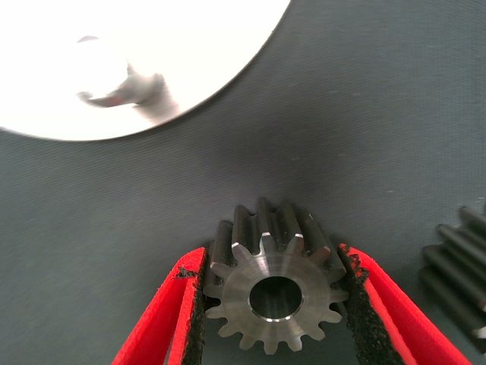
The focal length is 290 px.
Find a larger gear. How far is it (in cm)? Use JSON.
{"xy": [275, 293], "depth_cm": 8.7}
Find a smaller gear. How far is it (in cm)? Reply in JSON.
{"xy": [465, 266], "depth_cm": 9.9}
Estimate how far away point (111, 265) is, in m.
0.109
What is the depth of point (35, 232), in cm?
10.4
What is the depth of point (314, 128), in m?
0.099
